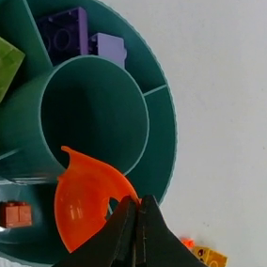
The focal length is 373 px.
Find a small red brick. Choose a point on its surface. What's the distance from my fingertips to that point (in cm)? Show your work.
Where the fingertips would meet: pixel (140, 203), depth ≈ 14.9 cm
Small red brick: pixel (12, 214), depth ≈ 23.2 cm
Ahead = object depth - fingertip depth = 23.2 - 14.9 = 8.3 cm
Right of the fingertips ≈ -8.3 cm
Down from the fingertips ≈ 1.8 cm
Total distance = sqrt(ahead^2 + right^2 + down^2) = sqrt(8.3^2 + (-8.3)^2 + 1.8^2) = 11.9 cm
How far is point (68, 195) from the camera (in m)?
0.17
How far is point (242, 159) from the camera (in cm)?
43.6
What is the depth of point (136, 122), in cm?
19.3
